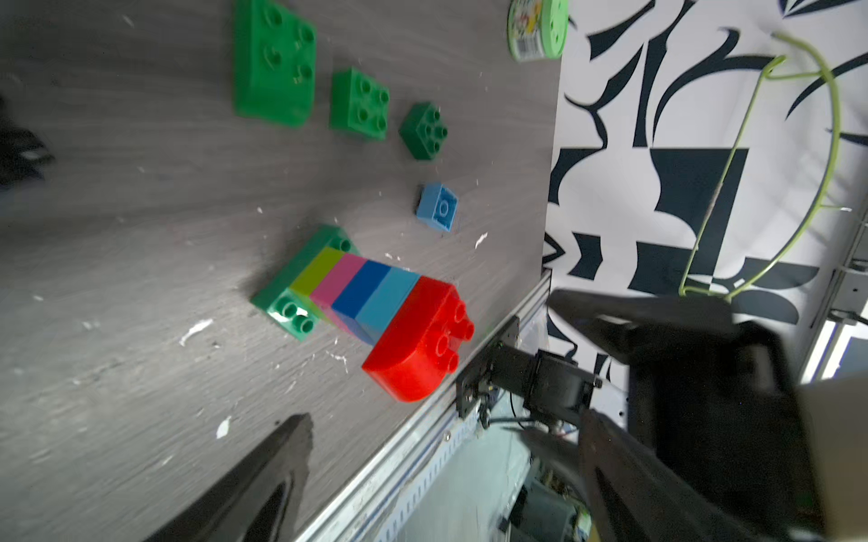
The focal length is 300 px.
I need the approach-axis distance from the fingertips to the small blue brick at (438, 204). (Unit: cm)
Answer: 20.6 cm.
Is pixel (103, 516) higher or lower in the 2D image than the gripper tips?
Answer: Lower.
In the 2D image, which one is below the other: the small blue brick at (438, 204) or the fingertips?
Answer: The fingertips.
